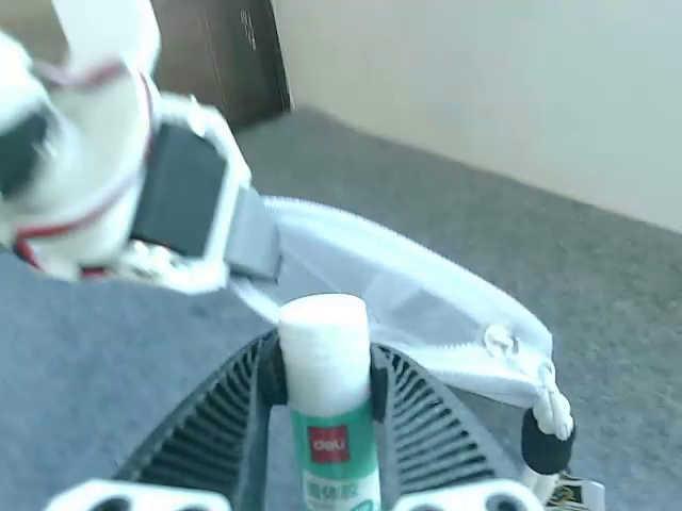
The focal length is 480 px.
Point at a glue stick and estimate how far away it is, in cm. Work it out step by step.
Pixel: (323, 327)
Edge pixels: (290, 406), (370, 401)
Size in the image = sqrt((370 - 290)**2 + (406 - 401)**2) = 80 px
Actual size ~ 2.0 cm
Distance from the camera = focal length * actual size / size in the image = 480 * 2.0 / 80 = 12.0 cm
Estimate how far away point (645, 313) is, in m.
0.367
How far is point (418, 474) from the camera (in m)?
0.083
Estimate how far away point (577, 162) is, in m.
0.470
